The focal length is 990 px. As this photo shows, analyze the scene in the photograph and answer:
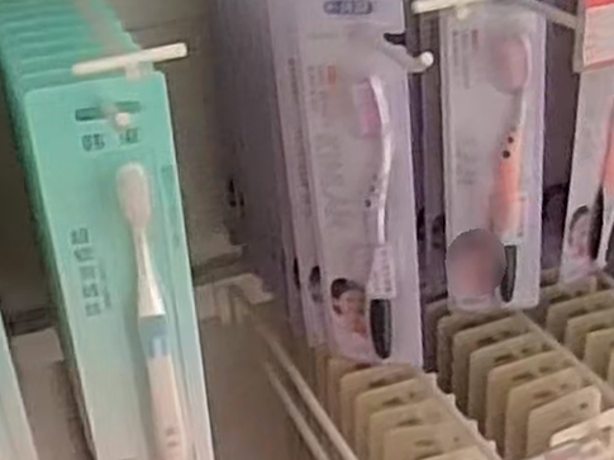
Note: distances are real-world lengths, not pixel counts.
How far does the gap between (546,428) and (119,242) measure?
0.313m

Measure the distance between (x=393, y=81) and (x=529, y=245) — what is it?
0.174 m

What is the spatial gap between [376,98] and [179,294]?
0.137 meters

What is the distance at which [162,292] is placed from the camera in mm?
479

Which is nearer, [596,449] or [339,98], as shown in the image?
[339,98]

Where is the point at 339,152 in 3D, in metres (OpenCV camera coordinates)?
(0.018, -0.041, 0.528)

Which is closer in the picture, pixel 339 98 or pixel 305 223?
pixel 339 98

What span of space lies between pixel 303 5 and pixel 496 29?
0.369 feet

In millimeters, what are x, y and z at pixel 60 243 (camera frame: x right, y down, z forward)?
(-112, 6, 459)

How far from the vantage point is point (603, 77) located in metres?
0.592

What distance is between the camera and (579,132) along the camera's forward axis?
59.1cm

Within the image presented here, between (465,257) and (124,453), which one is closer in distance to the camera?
(124,453)

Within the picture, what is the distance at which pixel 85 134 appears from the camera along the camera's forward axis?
0.433 metres

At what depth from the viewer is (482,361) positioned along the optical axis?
2.273 feet

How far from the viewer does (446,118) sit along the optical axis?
22.37 inches

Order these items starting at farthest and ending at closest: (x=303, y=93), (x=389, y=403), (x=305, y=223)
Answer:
(x=389, y=403)
(x=305, y=223)
(x=303, y=93)

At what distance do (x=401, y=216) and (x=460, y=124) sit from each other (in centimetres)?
7.2

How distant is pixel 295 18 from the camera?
503 millimetres

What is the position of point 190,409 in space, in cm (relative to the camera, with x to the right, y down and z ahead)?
(-6.1, 9.4, 52.9)

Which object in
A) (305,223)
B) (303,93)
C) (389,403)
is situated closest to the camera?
(303,93)

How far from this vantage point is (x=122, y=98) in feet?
1.397

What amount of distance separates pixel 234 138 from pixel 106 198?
24.8 cm

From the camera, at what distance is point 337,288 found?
58.3 centimetres
